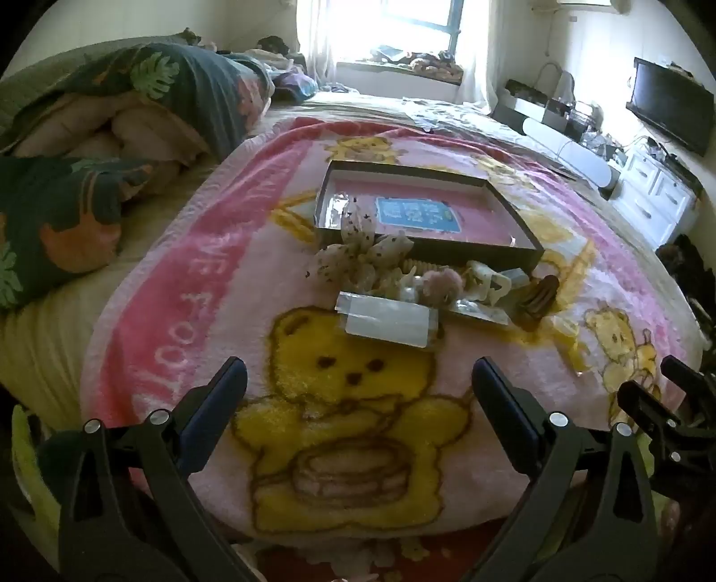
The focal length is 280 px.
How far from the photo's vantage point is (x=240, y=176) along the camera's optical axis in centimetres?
46.5

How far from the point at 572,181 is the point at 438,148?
602mm

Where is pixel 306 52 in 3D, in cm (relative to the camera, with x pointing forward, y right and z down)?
(187.3, -47.8, -219.2)

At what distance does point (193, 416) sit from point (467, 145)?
0.885m

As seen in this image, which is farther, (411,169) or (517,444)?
(411,169)

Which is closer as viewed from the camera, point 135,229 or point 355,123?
point 135,229

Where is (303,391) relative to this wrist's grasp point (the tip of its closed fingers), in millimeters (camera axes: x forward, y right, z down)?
(66, -41, 45)

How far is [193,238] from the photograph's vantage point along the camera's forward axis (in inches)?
12.86

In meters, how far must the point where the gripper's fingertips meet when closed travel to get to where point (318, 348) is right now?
0.099

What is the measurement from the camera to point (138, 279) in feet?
0.845

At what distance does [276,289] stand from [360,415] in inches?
5.89

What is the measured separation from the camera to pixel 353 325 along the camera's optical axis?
230 millimetres

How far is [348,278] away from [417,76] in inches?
116.46

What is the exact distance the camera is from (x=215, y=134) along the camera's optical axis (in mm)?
418

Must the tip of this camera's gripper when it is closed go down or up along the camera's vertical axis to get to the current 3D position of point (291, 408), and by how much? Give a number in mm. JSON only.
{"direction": "down", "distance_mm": 57}

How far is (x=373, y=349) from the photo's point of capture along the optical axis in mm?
229

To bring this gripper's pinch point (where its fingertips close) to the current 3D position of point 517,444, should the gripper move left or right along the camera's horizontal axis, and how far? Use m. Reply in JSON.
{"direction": "right", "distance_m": 0.052}

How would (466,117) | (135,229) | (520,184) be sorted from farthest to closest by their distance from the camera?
(466,117) → (520,184) → (135,229)

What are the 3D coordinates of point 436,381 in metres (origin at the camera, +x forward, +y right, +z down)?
(0.208, 0.064, 0.077)

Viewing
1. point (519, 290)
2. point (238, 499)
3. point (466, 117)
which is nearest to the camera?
point (238, 499)

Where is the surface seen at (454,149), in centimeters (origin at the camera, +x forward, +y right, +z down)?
(69.3, 28.1, -39.2)

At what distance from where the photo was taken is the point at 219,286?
0.268m

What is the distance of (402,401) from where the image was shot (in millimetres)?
196

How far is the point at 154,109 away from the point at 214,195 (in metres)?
0.222

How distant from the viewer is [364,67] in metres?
2.151

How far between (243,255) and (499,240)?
360 mm
